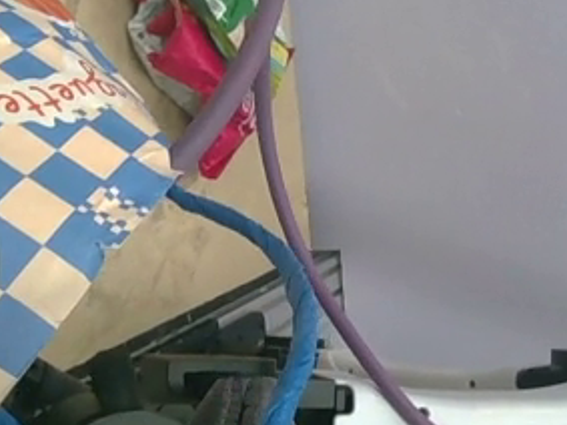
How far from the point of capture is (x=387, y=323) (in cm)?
95.9

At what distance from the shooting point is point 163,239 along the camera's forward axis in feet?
2.25

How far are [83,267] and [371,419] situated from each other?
0.19 m

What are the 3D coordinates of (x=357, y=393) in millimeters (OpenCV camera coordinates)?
(30, 75, 316)

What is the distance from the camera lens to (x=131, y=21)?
0.63m

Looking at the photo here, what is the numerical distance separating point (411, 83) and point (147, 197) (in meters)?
0.74

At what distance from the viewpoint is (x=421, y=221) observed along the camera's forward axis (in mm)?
910

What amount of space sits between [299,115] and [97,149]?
786 mm

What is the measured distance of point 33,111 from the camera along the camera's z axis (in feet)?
0.58

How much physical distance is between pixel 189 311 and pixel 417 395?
1.318 feet

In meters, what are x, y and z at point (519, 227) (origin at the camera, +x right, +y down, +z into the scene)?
(0.259, 0.017, 0.853)

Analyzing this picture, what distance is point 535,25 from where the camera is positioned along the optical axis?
81.0 cm

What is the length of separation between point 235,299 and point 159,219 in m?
0.14

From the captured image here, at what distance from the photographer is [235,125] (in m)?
0.68

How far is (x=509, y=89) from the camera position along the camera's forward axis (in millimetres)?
833

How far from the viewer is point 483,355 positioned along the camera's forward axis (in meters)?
0.90

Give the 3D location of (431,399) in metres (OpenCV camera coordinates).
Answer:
(0.065, 0.083, 0.340)
